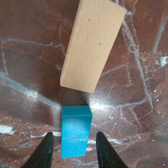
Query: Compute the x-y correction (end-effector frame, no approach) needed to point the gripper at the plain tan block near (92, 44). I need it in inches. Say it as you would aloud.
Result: right zero inches, up three inches
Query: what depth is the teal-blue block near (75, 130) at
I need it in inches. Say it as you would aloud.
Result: four inches
